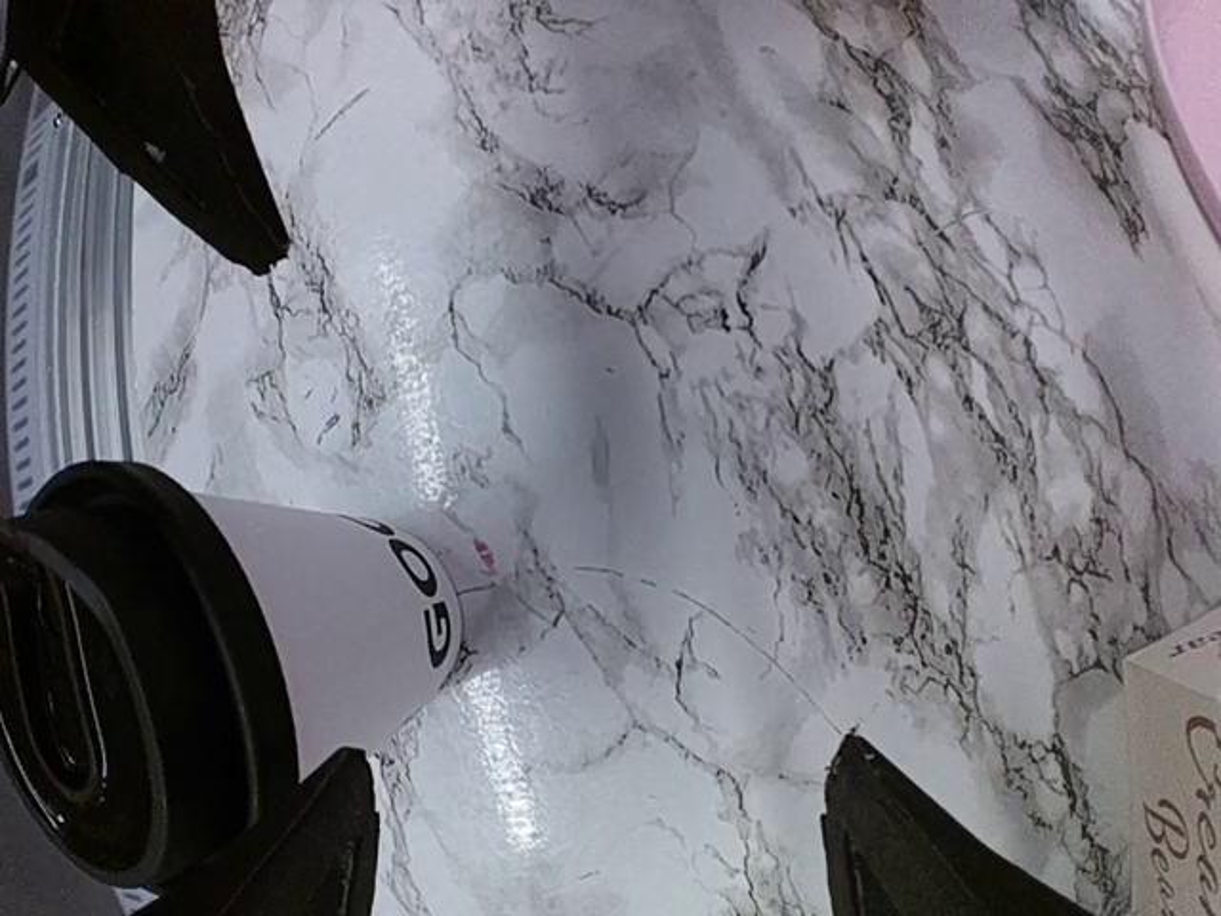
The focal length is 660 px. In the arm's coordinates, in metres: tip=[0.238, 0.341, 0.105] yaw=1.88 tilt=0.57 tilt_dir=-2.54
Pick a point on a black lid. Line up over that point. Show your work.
Black lid: pixel (149, 743)
Going straight down, the gripper lands at: (658, 658)
Offset right in the image ≈ -0.056 m
Offset up in the image ≈ 0.011 m (measured in the arm's xy plane; from this camera angle, the point appears below the landing spot)
Image right, in the arm's axes = (cos(yaw), sin(yaw)) = (cos(1.88), sin(1.88)) = (-0.304, 0.953)
Image up, in the arm's axes = (-sin(yaw), cos(yaw)) = (-0.953, -0.304)
Move = offset right · image right + offset up · image up = -0.056 · (-0.304, 0.953) + 0.011 · (-0.953, -0.304) = (0.007, -0.057) m
Goal = tip + move = (0.238, 0.341) + (0.007, -0.057) = (0.245, 0.284) m
Distance to move = √(0.007² + (-0.057)²) = 0.057 m
Lined up before moving (within 0.02 m)? 0.057 ≥ 0.02, so no
